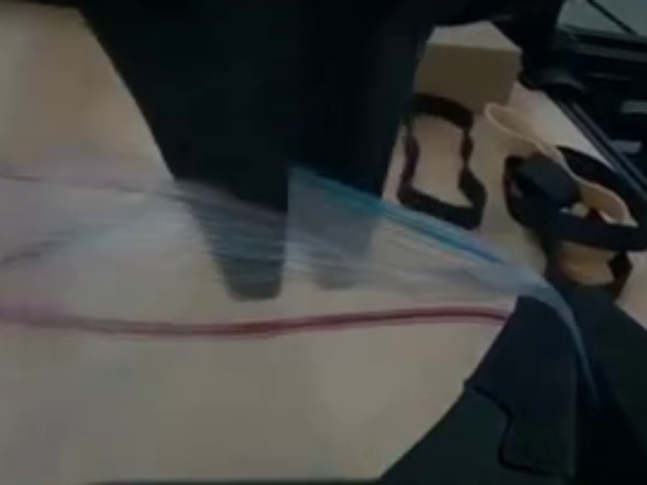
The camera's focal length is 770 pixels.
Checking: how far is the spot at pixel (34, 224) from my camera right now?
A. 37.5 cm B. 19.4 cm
A
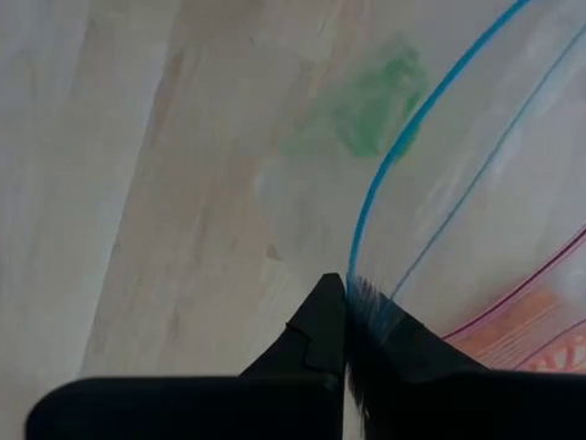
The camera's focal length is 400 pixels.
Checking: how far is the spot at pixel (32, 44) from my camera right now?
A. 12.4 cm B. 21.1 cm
B
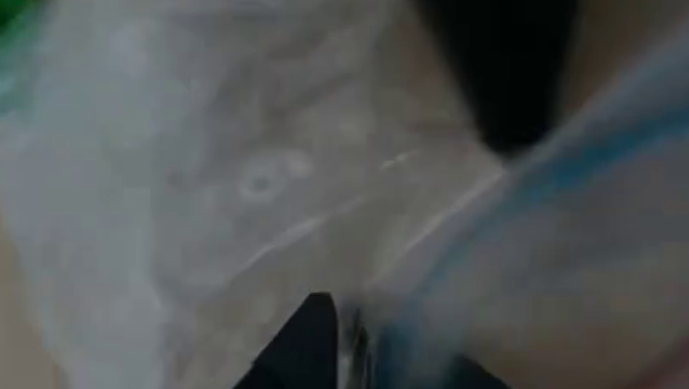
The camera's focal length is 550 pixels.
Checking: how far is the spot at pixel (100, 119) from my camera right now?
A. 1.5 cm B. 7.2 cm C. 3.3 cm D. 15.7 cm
D
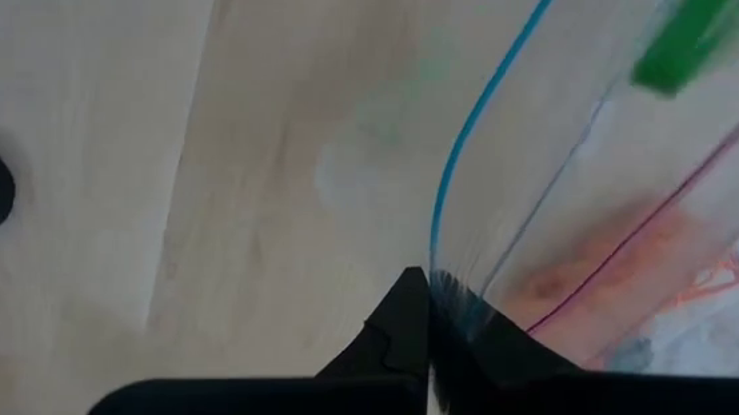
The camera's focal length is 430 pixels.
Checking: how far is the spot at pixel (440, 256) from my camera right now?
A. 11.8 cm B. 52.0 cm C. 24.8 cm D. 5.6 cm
C
